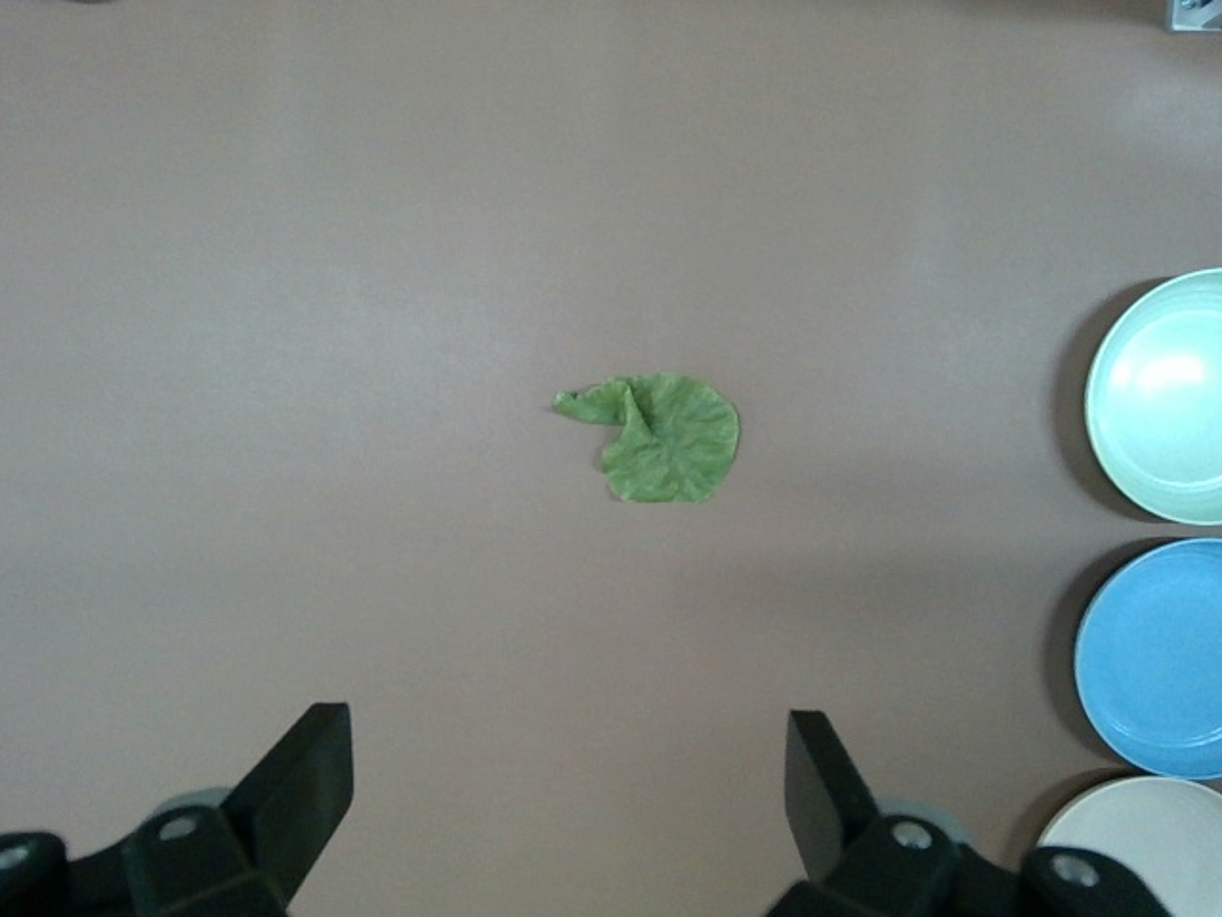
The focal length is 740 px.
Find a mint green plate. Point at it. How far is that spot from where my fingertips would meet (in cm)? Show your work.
Where the fingertips would meet: pixel (570, 746), depth ≈ 16.4 cm
Mint green plate: pixel (1156, 373), depth ≈ 58.4 cm
Ahead = object depth − fingertip depth = 58.4 − 16.4 = 42.0 cm
Right of the fingertips ≈ 44.0 cm
Down from the fingertips ≈ -13.7 cm
Total distance = √(ahead² + right² + down²) = √(42.0² + 44.0² + (-13.7)²) = 62.4 cm
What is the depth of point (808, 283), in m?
0.589
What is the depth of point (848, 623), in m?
0.610
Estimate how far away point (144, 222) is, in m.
0.588
